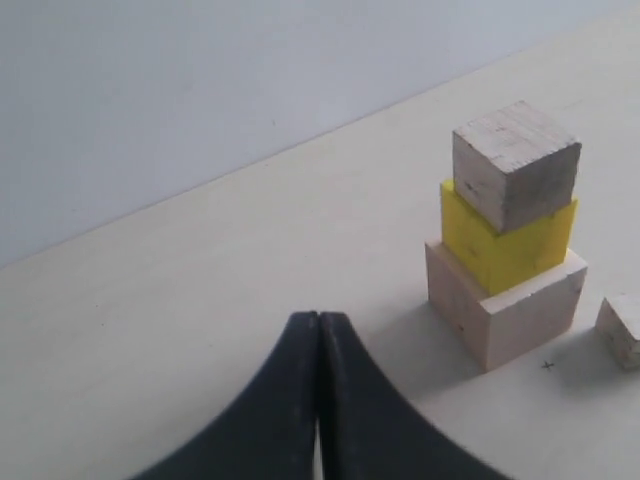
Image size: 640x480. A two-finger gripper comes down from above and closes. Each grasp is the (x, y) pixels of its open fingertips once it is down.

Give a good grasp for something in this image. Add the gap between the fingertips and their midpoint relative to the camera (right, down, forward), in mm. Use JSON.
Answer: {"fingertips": [[437, 163], [593, 173]], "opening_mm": 90, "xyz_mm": [120, -31, 307]}

